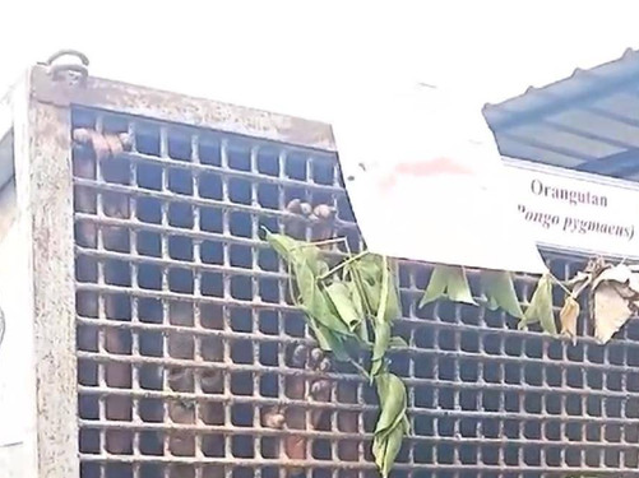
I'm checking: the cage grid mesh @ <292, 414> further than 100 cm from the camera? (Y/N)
Y.
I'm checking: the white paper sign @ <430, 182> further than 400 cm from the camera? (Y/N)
N.
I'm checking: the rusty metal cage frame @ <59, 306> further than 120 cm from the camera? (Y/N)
Y.
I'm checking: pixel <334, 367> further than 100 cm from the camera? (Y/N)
Y.
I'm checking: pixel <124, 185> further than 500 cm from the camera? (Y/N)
N.
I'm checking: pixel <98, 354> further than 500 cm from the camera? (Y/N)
N.
